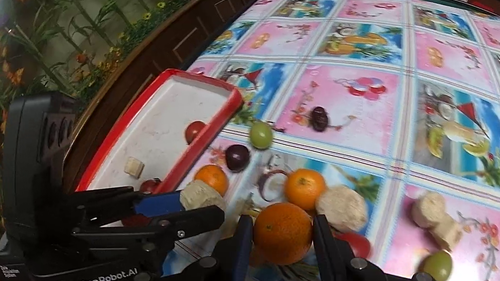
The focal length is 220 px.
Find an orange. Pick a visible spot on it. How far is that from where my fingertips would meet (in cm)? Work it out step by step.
Where the fingertips would meet: at (283, 227), depth ≈ 12.9 cm
Orange: at (282, 227), depth ≈ 11.0 cm
Forward = object depth − fingertip depth = 11.0 − 12.9 = -1.9 cm
Right of the fingertips ≈ 0.0 cm
Down from the fingertips ≈ -0.6 cm
Straight-line distance = √(forward² + right² + down²) = √((-1.9)² + 0.0² + (-0.6)²) = 2.0 cm
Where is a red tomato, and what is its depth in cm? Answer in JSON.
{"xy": [360, 244], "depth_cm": 13.7}
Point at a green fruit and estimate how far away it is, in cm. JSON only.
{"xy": [438, 264], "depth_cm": 11.6}
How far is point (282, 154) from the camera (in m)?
0.223
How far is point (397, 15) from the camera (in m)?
0.303
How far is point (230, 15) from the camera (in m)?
1.169
